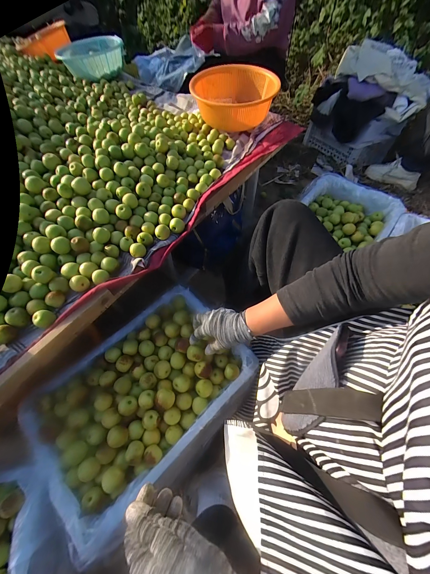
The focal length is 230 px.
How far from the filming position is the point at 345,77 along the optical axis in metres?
1.189

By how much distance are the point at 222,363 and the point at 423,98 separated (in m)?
1.518

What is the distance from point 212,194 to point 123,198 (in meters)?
0.206

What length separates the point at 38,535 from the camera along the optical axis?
1.178 feet

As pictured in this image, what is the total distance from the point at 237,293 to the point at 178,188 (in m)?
0.495

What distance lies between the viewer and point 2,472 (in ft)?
1.297

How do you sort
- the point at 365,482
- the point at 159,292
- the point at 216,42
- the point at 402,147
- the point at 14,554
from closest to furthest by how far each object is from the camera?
the point at 365,482 → the point at 14,554 → the point at 159,292 → the point at 216,42 → the point at 402,147

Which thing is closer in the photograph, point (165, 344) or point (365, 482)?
point (365, 482)

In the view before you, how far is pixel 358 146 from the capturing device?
1194 mm

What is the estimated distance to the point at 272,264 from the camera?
1.559ft

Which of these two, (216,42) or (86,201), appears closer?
(86,201)

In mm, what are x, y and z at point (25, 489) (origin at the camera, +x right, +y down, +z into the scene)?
(-312, 334, 374)

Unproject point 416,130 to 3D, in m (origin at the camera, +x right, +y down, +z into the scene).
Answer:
(0.971, -0.753, 1.090)

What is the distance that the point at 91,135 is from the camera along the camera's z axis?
2.070 ft

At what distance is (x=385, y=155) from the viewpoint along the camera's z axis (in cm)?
127.1

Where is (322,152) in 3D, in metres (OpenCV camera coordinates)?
(0.652, -0.818, 1.377)

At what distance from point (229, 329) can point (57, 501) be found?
1.303 ft

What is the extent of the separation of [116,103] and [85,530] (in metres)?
1.163

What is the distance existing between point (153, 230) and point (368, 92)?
4.321ft

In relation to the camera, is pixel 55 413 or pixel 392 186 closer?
pixel 55 413

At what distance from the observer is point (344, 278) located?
0.320 m

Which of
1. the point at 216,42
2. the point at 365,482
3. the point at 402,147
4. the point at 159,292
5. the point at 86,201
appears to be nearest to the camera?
the point at 365,482

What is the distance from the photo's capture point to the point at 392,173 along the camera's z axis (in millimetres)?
1226
